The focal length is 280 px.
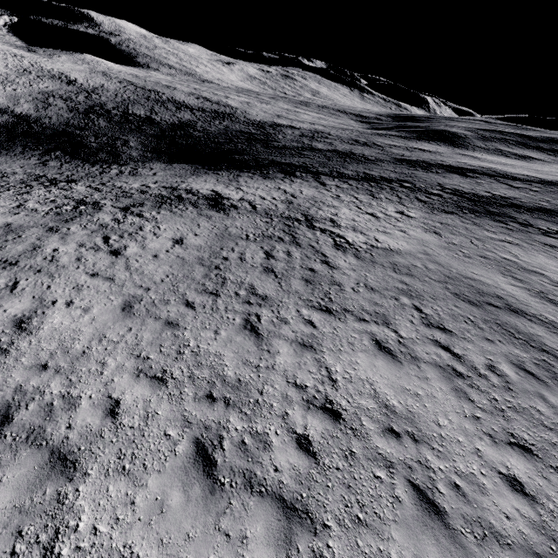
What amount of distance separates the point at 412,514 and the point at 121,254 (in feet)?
44.3

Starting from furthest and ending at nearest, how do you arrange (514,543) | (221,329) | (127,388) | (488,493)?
(221,329), (127,388), (488,493), (514,543)

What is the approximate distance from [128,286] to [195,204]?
13.5 metres

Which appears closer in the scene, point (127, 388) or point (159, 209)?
point (127, 388)

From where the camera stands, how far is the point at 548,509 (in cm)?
509

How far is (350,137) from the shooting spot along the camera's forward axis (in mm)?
67062

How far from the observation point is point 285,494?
486 cm

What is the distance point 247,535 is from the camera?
4.32m

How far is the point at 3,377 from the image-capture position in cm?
632

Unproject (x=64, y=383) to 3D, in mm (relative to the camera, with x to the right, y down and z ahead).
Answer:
(-4899, 2375, 6359)

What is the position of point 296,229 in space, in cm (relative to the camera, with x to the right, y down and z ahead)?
(109, -316, 1792)

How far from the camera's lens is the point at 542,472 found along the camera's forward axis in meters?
5.67

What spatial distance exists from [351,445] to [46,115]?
81.4 meters

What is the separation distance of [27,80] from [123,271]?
305 ft

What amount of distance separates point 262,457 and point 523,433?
603 cm

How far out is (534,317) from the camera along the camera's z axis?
36.2 feet

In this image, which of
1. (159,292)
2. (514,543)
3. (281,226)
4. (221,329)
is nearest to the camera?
(514,543)

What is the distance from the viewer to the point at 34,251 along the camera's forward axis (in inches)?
484

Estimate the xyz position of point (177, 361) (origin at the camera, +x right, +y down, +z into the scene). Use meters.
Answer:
(-2.65, 2.15, 7.29)

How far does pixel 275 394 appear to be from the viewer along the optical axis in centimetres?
667

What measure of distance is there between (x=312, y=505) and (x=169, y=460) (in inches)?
105

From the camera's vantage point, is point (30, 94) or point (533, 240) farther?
point (30, 94)

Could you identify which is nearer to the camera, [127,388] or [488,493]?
[488,493]
